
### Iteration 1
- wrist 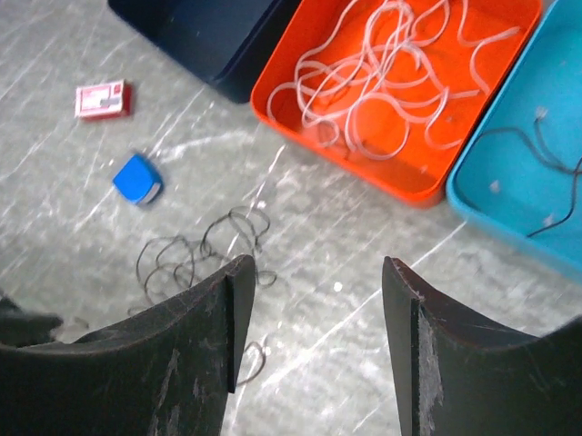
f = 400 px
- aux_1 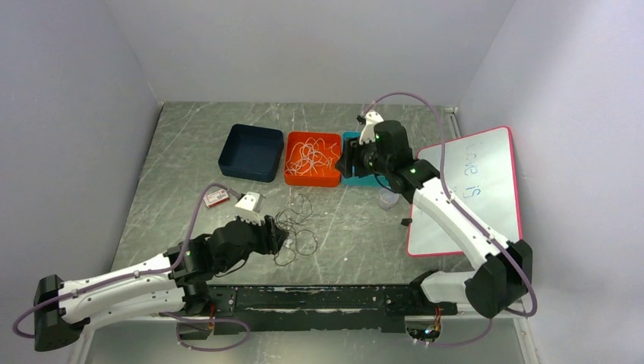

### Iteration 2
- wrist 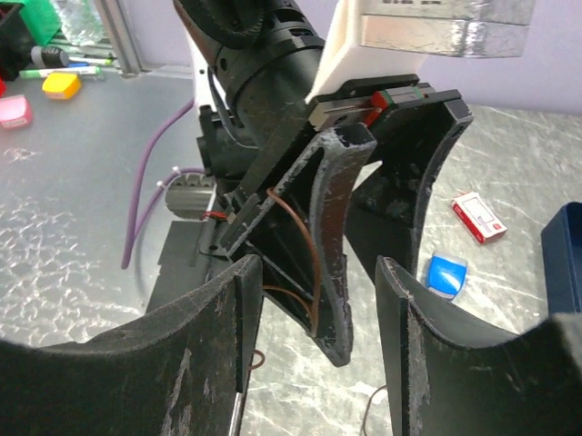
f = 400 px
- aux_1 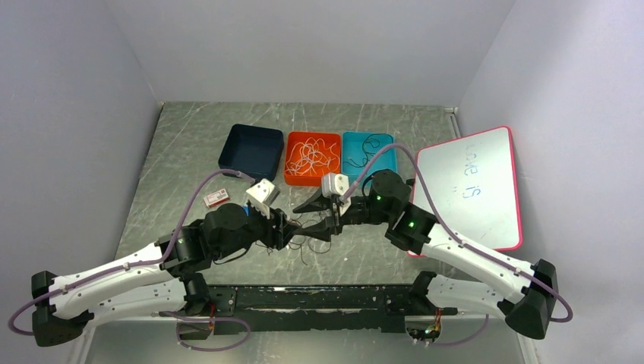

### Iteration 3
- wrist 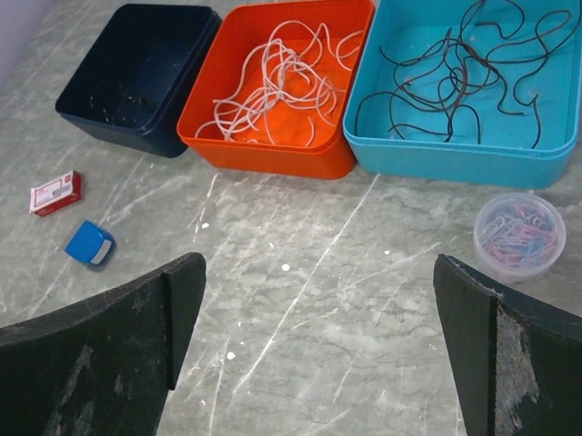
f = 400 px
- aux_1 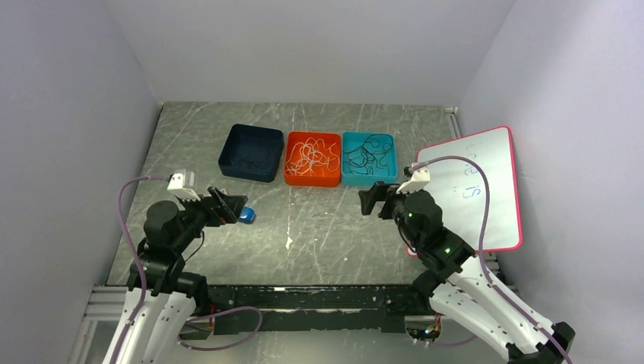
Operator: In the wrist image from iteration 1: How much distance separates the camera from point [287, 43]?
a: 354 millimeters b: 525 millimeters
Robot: a: 354 millimeters
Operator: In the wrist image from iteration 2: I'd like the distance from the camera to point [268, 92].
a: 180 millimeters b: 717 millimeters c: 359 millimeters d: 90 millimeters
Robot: a: 180 millimeters
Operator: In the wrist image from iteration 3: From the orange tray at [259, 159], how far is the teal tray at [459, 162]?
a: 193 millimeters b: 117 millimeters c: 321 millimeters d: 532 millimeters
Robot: a: 193 millimeters
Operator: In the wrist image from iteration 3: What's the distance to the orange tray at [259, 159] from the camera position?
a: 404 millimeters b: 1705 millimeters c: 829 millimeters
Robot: a: 404 millimeters
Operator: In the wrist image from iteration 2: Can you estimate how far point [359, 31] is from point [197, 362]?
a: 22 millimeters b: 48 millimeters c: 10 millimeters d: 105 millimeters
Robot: d: 105 millimeters
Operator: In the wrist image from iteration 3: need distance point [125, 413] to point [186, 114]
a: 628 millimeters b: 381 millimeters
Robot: b: 381 millimeters
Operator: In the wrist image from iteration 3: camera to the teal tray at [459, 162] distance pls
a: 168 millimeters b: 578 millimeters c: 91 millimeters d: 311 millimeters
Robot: d: 311 millimeters
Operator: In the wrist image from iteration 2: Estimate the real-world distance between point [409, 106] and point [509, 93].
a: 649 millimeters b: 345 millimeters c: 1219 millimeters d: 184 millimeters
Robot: a: 649 millimeters
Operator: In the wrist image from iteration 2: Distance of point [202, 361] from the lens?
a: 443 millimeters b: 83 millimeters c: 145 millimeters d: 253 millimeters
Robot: b: 83 millimeters
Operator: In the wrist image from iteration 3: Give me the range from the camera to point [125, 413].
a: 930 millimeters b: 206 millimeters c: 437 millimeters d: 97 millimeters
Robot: d: 97 millimeters
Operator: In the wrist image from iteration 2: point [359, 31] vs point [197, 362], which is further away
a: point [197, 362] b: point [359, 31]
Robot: b: point [359, 31]
